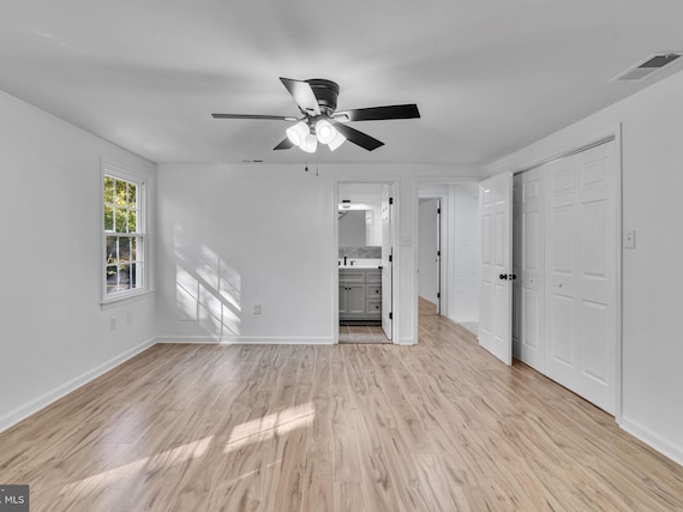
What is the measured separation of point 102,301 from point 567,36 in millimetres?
4239

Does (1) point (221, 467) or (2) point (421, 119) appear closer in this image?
(1) point (221, 467)

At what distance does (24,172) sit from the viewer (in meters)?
2.80

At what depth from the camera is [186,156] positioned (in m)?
4.48

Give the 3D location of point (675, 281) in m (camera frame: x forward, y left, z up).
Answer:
(2.40, -2.04, -0.15)

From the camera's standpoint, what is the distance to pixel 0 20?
1738 millimetres

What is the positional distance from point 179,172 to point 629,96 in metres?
4.66

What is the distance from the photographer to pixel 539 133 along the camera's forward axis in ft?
11.8

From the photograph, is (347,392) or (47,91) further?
(347,392)

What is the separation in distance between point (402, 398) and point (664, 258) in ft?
6.82

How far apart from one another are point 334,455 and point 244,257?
10.3ft

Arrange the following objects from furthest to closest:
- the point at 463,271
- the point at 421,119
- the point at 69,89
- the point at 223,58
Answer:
the point at 463,271 > the point at 421,119 > the point at 69,89 > the point at 223,58

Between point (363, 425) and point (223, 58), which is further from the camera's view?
point (363, 425)

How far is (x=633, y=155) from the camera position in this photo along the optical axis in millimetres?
2720

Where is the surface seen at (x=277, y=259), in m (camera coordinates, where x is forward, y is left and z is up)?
(4.97, 0.84, -0.05)

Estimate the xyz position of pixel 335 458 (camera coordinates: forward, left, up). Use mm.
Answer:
(2310, 39, -1227)

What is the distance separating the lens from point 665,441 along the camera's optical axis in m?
2.43

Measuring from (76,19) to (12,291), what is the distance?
2004 mm

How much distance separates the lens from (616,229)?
2.84 meters

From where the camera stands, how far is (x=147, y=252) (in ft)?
15.6

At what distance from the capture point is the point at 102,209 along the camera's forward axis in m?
3.77

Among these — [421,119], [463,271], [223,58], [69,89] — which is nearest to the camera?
[223,58]

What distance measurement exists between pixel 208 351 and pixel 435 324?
3557 mm
